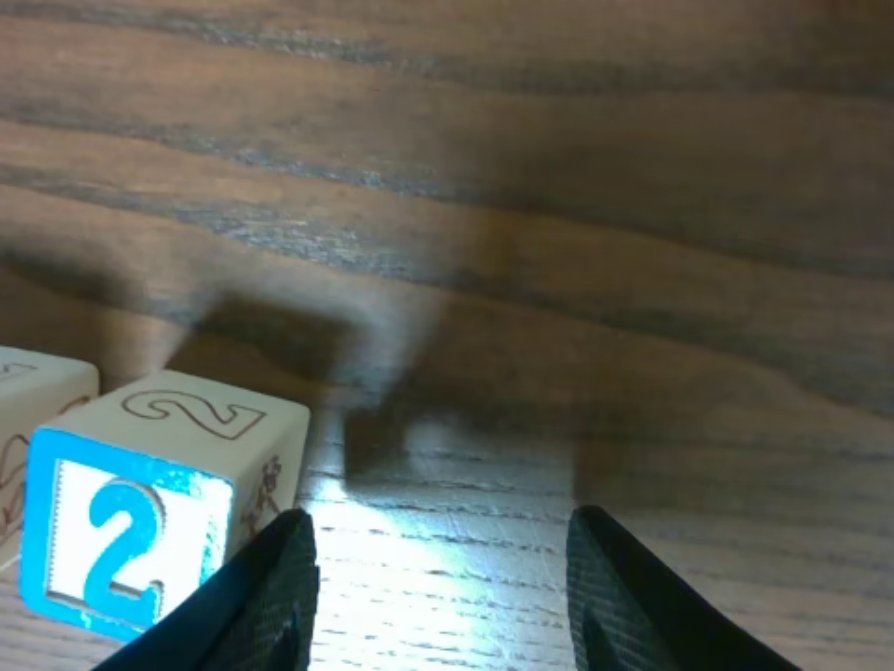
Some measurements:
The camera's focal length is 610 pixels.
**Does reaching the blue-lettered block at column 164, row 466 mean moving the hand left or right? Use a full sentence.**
The blue-lettered block at column 164, row 466 lies to the gripper's left.

